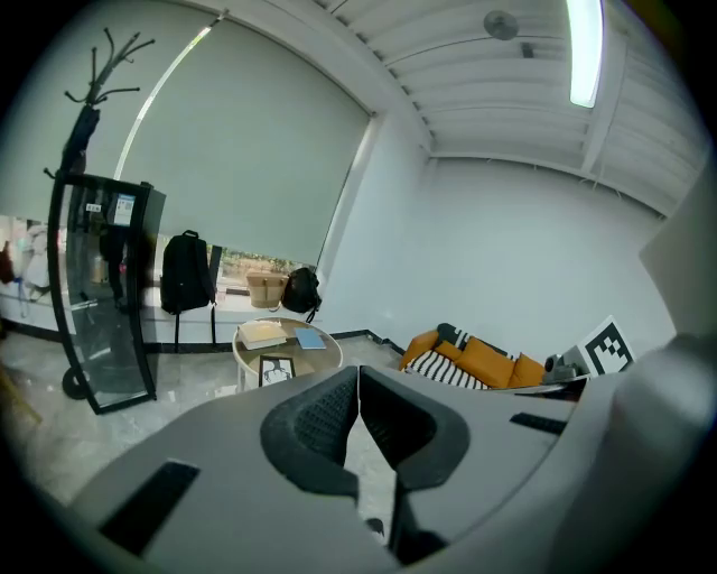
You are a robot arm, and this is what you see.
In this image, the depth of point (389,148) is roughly 1.61 m.
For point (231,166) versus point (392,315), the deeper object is point (392,315).
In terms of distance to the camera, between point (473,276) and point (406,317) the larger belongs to point (406,317).
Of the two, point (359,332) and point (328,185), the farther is point (359,332).
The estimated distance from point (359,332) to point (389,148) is 2.36 m.
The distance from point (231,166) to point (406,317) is 2.46 m.
